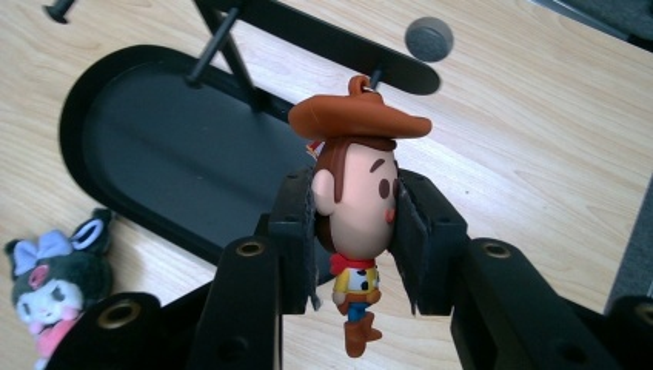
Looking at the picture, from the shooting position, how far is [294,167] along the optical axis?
1.041ft

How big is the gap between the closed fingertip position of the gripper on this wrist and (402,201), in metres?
0.03

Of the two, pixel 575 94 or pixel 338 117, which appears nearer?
pixel 338 117

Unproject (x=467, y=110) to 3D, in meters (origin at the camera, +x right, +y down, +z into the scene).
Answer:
(0.139, -0.073, 0.328)

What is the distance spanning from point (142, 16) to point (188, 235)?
22.8cm

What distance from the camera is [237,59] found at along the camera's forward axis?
0.759 ft

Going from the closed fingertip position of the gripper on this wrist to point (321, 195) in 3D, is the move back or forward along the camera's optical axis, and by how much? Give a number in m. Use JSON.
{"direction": "back", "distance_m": 0.021}

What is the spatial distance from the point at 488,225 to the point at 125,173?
347 millimetres

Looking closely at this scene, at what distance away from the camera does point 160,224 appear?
0.31 meters

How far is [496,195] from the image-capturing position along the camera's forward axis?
0.32 metres

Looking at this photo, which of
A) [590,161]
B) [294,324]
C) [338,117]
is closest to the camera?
[338,117]

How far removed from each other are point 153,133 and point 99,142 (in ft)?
0.17

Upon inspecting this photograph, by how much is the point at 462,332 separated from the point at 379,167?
0.04 metres

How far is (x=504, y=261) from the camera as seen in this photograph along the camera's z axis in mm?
68

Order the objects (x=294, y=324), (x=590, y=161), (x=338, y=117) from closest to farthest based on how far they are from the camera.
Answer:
(x=338, y=117) → (x=294, y=324) → (x=590, y=161)

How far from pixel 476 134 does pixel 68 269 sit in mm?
373

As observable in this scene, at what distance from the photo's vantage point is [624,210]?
31.7cm

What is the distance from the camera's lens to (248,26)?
0.34 meters

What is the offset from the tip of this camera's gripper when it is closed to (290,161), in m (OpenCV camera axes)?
(-0.042, -0.029, 0.206)

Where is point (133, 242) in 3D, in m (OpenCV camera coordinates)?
(-0.180, 0.054, 0.310)

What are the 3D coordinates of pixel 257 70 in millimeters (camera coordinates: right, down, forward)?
(-67, -114, 332)

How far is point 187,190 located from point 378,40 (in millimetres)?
238

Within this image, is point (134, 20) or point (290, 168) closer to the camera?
point (290, 168)

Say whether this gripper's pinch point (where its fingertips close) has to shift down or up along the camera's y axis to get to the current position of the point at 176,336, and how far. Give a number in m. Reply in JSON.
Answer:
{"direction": "down", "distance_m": 0.022}

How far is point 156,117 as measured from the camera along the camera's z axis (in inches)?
12.67

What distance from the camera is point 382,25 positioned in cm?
34.0

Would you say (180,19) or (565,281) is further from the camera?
(180,19)
